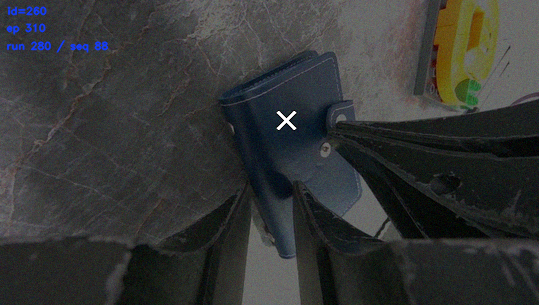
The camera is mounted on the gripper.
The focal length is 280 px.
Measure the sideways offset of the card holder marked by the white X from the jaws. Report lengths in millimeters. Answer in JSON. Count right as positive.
{"right_mm": 8}
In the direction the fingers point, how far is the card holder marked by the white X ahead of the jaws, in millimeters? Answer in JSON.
{"answer_mm": 20}
